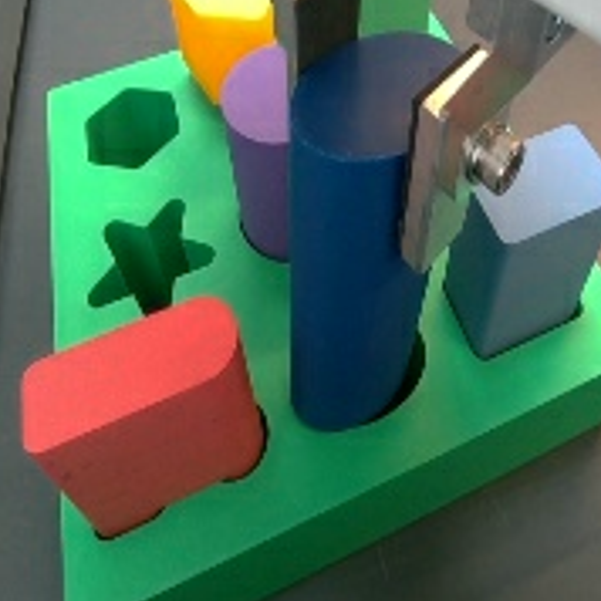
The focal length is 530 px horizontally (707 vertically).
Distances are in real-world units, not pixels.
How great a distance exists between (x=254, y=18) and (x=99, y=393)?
0.487ft

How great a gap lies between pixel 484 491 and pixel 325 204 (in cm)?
15.0

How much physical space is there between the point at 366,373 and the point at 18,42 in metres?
0.372

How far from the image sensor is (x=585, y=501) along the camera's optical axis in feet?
0.745

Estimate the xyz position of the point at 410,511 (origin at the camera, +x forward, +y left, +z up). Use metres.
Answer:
(0.217, -0.045, -0.065)

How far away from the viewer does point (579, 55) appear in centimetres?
37.1

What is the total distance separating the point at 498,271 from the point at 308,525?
0.095 metres

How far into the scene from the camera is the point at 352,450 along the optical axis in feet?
0.645

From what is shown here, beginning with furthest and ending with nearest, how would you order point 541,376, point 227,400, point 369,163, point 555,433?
1. point 555,433
2. point 541,376
3. point 227,400
4. point 369,163

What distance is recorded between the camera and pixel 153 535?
19.0 centimetres

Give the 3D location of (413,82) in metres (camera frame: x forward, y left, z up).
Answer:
(0.136, -0.030, 0.043)

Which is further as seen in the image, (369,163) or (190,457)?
(190,457)

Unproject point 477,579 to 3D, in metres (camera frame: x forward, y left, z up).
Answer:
(0.217, -0.074, -0.087)

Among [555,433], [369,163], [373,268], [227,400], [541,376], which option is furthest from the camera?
[555,433]

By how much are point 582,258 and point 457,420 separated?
0.065 metres

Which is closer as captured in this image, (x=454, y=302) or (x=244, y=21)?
(x=454, y=302)

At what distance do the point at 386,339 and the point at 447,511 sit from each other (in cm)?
9.5

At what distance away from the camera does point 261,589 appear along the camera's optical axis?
0.213 metres

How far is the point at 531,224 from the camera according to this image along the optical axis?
0.172m

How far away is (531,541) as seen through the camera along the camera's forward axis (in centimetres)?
22.2

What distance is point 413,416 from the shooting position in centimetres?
20.0

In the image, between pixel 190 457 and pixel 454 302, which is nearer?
pixel 190 457

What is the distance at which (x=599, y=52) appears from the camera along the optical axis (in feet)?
1.217
